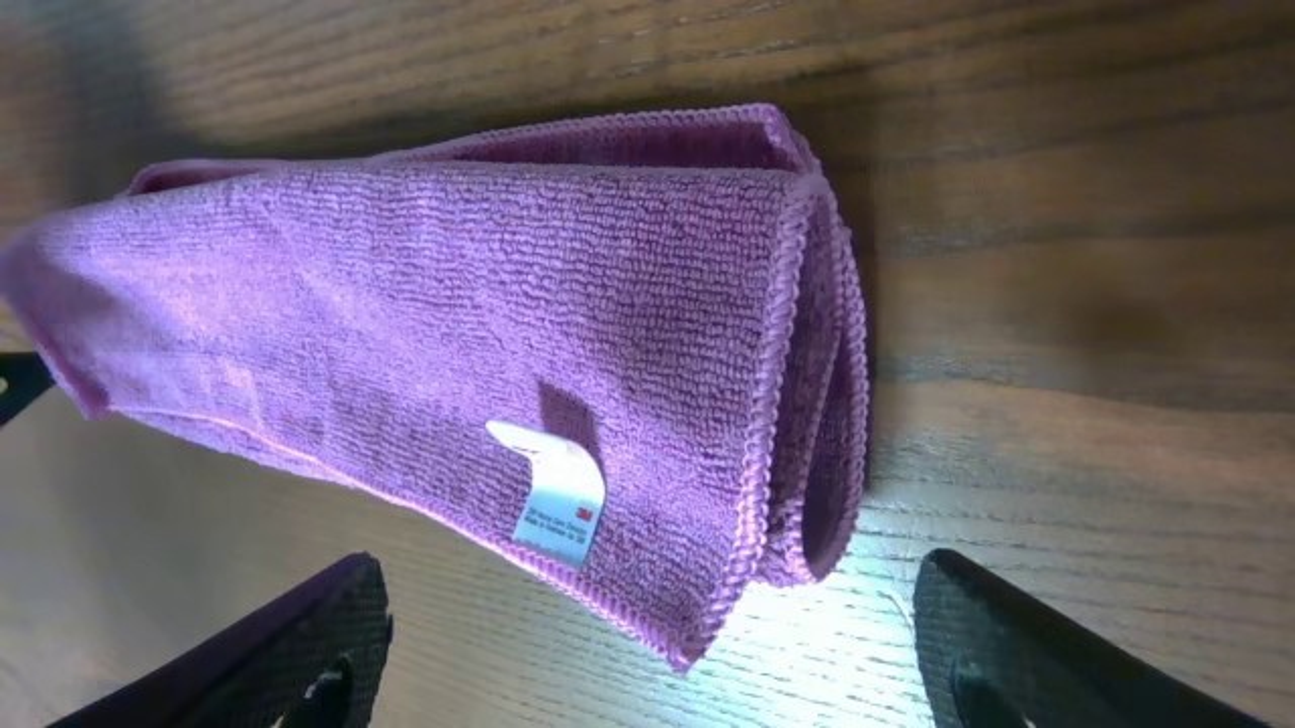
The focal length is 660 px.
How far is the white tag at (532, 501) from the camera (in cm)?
15.1
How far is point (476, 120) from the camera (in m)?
0.175
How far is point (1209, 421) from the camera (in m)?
0.111
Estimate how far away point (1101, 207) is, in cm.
11.2
